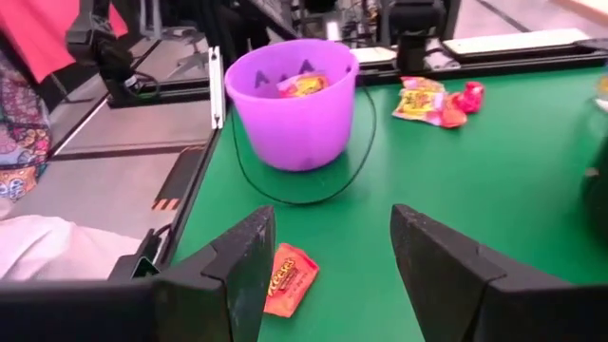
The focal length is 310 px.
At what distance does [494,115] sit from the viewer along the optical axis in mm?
495

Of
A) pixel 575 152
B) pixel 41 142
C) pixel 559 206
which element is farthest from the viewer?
pixel 41 142

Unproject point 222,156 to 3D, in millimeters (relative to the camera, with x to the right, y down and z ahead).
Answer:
(-129, -21, 501)

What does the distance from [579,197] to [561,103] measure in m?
0.22

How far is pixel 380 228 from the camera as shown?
14.27 inches

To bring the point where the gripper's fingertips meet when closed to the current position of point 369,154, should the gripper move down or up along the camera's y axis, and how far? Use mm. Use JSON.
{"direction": "up", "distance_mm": 41}

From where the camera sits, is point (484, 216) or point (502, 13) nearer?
point (484, 216)

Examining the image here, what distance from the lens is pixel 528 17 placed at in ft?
8.68

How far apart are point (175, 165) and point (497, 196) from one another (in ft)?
5.70

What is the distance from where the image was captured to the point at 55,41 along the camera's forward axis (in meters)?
2.45

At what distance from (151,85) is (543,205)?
0.73m

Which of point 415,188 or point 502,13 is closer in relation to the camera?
point 415,188

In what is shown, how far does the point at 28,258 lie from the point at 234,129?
1.383 feet

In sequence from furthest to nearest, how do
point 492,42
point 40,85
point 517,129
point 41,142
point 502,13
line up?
point 502,13 > point 40,85 > point 41,142 > point 492,42 > point 517,129

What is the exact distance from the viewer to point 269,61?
470mm

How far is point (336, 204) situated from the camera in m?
0.40

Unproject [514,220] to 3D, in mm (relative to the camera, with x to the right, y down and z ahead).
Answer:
(241, 59, 348)

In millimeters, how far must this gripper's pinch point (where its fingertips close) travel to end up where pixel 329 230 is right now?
268

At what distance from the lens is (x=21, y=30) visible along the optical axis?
7.368 feet

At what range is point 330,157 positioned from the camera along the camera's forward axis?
427 mm

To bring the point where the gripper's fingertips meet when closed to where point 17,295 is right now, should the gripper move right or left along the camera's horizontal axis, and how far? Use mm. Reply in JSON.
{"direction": "left", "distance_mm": 43}

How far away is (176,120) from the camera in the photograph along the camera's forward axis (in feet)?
7.17

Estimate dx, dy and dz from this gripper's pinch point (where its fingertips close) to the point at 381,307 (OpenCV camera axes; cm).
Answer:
(6.6, 11.5, 18.8)

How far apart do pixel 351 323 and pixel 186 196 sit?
281 millimetres

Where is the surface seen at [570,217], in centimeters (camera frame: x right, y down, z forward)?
(30.1, 5.4, 34.3)

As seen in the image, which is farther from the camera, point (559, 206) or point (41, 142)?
point (41, 142)

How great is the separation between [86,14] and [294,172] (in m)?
0.47
